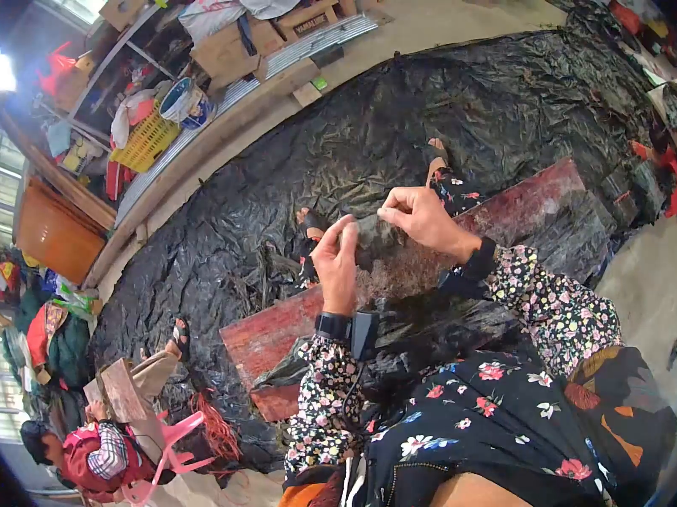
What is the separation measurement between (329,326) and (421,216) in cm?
19.9

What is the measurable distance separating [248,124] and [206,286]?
2.792ft

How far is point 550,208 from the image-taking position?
0.40 meters

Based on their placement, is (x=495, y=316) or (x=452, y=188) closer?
(x=495, y=316)

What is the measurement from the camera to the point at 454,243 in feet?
1.02

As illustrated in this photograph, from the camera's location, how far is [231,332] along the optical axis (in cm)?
51.9

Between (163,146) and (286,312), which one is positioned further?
(163,146)

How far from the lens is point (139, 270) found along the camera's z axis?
133.8cm

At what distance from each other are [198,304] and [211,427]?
62.5cm

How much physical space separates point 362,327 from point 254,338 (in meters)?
0.28

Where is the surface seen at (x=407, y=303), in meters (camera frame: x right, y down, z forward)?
(0.124, 0.090, 0.451)

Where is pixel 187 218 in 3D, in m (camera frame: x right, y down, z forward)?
(-0.829, -0.187, 1.251)

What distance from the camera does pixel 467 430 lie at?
193 millimetres

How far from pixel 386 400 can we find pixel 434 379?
0.514 feet

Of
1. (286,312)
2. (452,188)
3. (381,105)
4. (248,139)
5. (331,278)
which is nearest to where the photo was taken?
(331,278)

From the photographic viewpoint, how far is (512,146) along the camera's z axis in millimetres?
801

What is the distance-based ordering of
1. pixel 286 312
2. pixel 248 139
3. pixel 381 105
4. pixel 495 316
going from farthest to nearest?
pixel 248 139 → pixel 381 105 → pixel 286 312 → pixel 495 316

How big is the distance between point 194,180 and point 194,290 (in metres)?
0.61

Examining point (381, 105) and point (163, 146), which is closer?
point (381, 105)

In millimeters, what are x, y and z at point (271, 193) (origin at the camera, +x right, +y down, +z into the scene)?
(-297, -266, 1110)

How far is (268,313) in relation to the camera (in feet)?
1.66

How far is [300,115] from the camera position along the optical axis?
1142 millimetres

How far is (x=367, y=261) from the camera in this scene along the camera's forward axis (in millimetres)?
385
